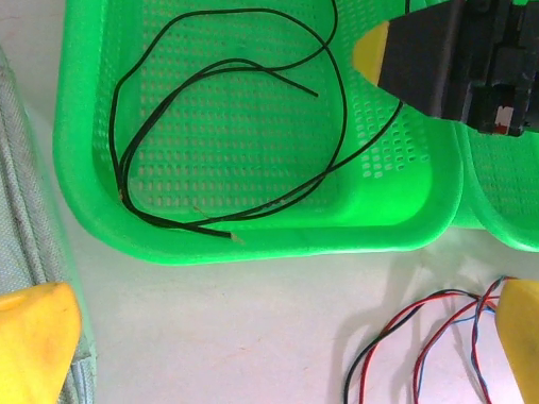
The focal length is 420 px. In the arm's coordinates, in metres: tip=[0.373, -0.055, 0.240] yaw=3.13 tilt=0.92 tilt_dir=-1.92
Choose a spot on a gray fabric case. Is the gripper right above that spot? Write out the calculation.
Gray fabric case: pixel (4, 245)
Going straight down, the gripper lands at: (157, 318)
Gap right in the picture ≈ -0.083 m
Gap up in the picture ≈ 0.030 m
Picture right, in the arm's axes = (cos(yaw), sin(yaw)) = (cos(3.13), sin(3.13)) = (-1.000, 0.012)
Picture up, in the arm's axes = (-sin(yaw), cos(yaw)) = (-0.012, -1.000)
Move = gap right * picture right + gap up * picture up = -0.083 * (-1.000, 0.012) + 0.030 * (-0.012, -1.000) = (0.083, -0.031) m
New position = tip + move = (0.373, -0.055) + (0.083, -0.031) = (0.456, -0.086) m
Length of the move = sqrt(0.083^2 + (-0.031)^2) = 0.089 m
Lined up (within 0.02 m)? 0.089 >= 0.02, so no
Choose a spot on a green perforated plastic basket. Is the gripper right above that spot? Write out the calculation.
Green perforated plastic basket: pixel (515, 196)
Going straight down, the gripper lands at: (157, 318)
Gap right in the picture ≈ 0.364 m
Gap up in the picture ≈ 0.124 m
Picture right, in the arm's axes = (cos(yaw), sin(yaw)) = (cos(3.13), sin(3.13)) = (-1.000, 0.012)
Picture up, in the arm's axes = (-sin(yaw), cos(yaw)) = (-0.012, -1.000)
Move = gap right * picture right + gap up * picture up = 0.364 * (-1.000, 0.012) + 0.124 * (-0.012, -1.000) = (-0.365, -0.120) m
New position = tip + move = (0.373, -0.055) + (-0.365, -0.120) = (0.008, -0.175) m
Length of the move = sqrt((-0.365)^2 + (-0.120)^2) = 0.384 m
Lined up (within 0.02 m)? 0.384 >= 0.02, so no
